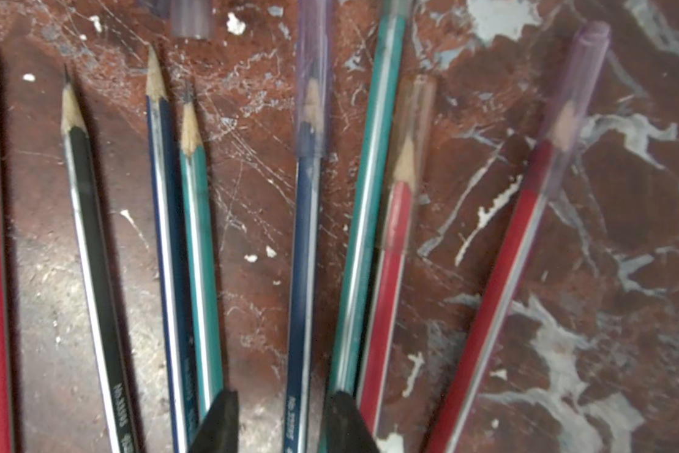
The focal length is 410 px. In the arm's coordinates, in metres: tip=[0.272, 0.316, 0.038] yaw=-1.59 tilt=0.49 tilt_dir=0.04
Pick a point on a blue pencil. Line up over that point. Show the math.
Blue pencil: pixel (303, 281)
Going straight down, the gripper lands at: (286, 359)
Offset right in the picture ≈ 0.005 m
Offset up in the picture ≈ 0.022 m
Picture right, in the arm's axes = (cos(yaw), sin(yaw)) = (cos(-1.59), sin(-1.59)) = (-0.019, -1.000)
Picture up, in the arm's axes = (-sin(yaw), cos(yaw)) = (1.000, -0.019)
Move = offset right × picture right + offset up × picture up = 0.005 × (-0.019, -1.000) + 0.022 × (1.000, -0.019) = (0.022, -0.005) m
New position = tip + move = (0.272, 0.316) + (0.022, -0.005) = (0.294, 0.311) m
Distance to move = √(0.022² + (-0.005)²) = 0.023 m
Lined up already (within 0.02 m)? 0.023 ≥ 0.02, so no
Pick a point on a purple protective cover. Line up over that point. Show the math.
Purple protective cover: pixel (314, 56)
Going straight down, the gripper lands at: (286, 359)
Offset right in the picture ≈ 0.007 m
Offset up in the picture ≈ 0.082 m
Picture right, in the arm's axes = (cos(yaw), sin(yaw)) = (cos(-1.59), sin(-1.59)) = (-0.019, -1.000)
Picture up, in the arm's axes = (-sin(yaw), cos(yaw)) = (1.000, -0.019)
Move = offset right × picture right + offset up × picture up = 0.007 × (-0.019, -1.000) + 0.082 × (1.000, -0.019) = (0.082, -0.009) m
New position = tip + move = (0.272, 0.316) + (0.082, -0.009) = (0.354, 0.307) m
Distance to move = √(0.082² + (-0.009)²) = 0.082 m
Lined up already (within 0.02 m)? 0.082 ≥ 0.02, so no
